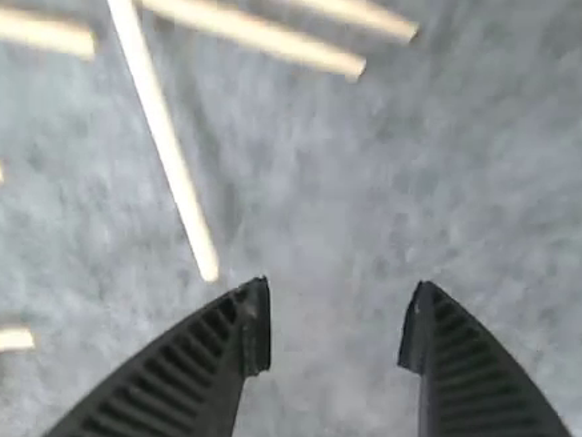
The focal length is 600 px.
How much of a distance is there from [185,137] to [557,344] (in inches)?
5.27

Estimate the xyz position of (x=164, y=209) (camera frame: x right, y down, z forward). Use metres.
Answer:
(-0.038, -0.003, 0.184)

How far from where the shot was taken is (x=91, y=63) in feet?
0.556

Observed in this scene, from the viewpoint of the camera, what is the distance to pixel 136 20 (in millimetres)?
162

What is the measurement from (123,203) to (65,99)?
1.33 inches

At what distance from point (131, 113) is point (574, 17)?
0.125 meters

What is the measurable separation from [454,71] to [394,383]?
10.3cm

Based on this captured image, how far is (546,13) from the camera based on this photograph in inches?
6.15

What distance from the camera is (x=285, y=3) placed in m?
0.159

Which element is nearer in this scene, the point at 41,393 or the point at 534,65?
the point at 534,65

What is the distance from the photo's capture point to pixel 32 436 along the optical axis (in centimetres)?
21.5

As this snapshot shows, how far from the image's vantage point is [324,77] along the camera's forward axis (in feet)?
0.544

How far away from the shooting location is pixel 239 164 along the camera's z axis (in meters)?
0.177

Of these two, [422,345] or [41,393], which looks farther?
[41,393]

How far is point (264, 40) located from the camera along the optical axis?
158 mm

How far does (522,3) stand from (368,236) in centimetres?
7.7

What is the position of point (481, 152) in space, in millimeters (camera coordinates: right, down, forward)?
(55, -19, 171)

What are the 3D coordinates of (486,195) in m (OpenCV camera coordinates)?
(0.058, -0.007, 0.175)

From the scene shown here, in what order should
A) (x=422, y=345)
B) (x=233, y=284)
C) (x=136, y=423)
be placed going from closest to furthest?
(x=136, y=423), (x=422, y=345), (x=233, y=284)

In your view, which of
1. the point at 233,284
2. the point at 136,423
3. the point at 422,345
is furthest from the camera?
the point at 233,284

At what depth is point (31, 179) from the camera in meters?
0.182

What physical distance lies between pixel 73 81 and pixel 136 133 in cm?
2.2

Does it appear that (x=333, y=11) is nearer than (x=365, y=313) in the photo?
Yes
